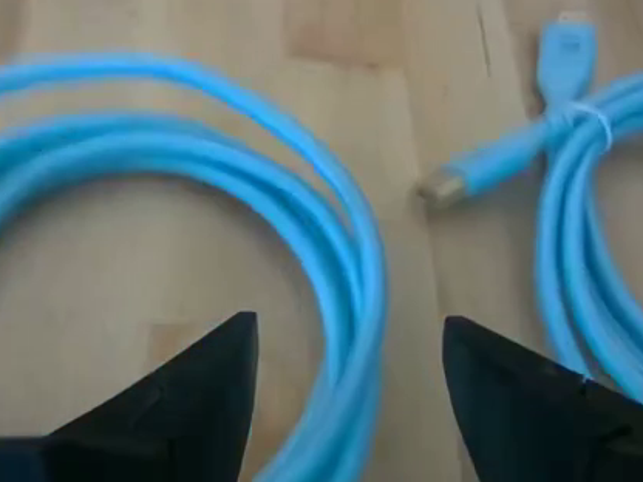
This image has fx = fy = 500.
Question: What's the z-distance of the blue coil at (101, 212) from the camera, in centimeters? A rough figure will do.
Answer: 14

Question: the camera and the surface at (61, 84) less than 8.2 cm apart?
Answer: nope

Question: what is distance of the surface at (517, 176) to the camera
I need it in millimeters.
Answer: 181

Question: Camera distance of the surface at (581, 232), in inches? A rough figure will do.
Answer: 6

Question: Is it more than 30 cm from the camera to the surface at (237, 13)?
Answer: nope

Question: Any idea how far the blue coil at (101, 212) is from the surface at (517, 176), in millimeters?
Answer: 140

